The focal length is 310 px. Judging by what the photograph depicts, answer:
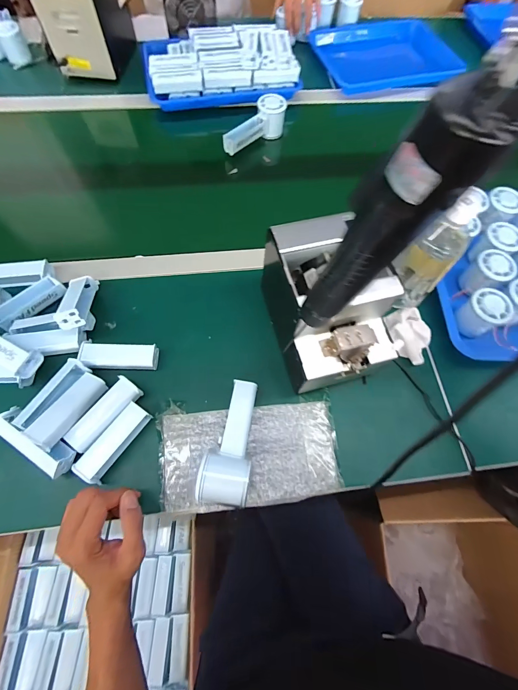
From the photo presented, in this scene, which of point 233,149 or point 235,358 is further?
point 233,149

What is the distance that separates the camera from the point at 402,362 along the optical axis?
0.465m

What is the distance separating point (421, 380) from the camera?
45.8 cm

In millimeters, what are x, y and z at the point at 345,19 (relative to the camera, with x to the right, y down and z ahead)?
(230, -866, 822)

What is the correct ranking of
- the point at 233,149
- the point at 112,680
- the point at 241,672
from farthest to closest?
the point at 233,149 → the point at 241,672 → the point at 112,680

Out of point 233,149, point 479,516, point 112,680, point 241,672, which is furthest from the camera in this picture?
point 479,516

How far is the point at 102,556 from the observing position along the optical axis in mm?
325

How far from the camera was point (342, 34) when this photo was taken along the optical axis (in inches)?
33.05

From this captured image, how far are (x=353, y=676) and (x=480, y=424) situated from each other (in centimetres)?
44.0

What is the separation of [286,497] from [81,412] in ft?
0.942

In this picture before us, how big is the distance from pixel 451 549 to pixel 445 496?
0.397 meters

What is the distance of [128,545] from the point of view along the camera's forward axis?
33.2 cm

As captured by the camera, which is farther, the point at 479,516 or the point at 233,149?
the point at 479,516

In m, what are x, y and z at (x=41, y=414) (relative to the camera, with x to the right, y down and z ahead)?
(-0.271, 0.087, 0.387)

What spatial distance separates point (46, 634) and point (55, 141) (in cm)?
270.4

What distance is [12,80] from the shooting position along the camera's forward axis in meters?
0.752

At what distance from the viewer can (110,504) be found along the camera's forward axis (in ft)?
1.100

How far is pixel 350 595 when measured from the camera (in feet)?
1.559

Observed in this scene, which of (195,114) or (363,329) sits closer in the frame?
(363,329)

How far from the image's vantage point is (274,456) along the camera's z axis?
0.409 m

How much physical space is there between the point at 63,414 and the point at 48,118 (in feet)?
8.322

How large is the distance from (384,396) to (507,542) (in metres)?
0.660

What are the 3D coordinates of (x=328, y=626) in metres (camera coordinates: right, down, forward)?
(0.105, 0.427, 0.469)
